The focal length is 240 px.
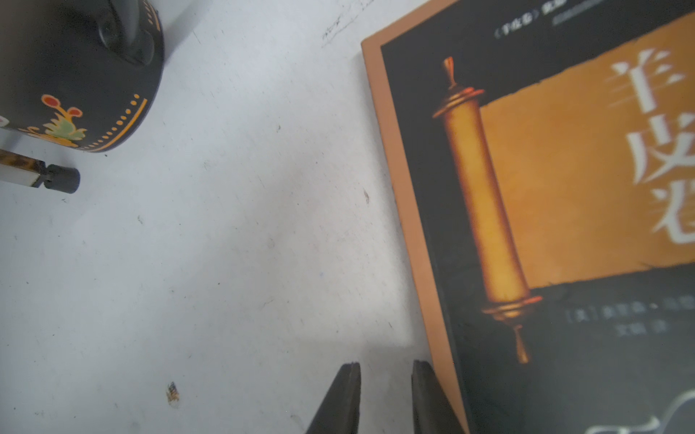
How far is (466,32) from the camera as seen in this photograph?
92mm

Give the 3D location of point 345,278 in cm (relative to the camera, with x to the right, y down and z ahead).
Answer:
(-0.7, 2.4, 11.5)

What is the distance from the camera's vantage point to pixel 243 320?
0.427 ft

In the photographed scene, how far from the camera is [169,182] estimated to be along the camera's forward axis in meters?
0.153

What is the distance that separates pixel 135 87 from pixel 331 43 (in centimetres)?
12.1

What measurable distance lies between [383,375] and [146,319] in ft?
0.488

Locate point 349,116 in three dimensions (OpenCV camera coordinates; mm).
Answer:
(-5, -51, 120)

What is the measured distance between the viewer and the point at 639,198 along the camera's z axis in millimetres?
73

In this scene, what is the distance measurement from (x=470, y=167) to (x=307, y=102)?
0.088 metres

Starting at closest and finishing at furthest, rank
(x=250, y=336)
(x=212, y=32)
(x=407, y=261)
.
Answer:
(x=407, y=261) → (x=250, y=336) → (x=212, y=32)

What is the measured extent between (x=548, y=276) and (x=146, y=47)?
226 mm

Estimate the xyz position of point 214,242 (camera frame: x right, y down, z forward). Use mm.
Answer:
(-84, 9, 140)

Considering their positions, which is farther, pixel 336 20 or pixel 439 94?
pixel 336 20

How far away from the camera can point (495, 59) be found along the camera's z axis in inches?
3.46

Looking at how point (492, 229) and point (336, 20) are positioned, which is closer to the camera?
point (492, 229)

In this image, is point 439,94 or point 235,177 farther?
point 235,177

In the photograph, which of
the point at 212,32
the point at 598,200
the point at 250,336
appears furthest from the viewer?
the point at 212,32

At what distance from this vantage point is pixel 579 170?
78 mm

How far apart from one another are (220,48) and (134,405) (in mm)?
209

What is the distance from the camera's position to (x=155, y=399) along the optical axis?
0.466ft

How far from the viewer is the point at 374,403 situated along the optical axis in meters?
0.106

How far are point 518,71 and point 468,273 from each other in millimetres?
69

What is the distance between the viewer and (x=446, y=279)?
8.8 centimetres
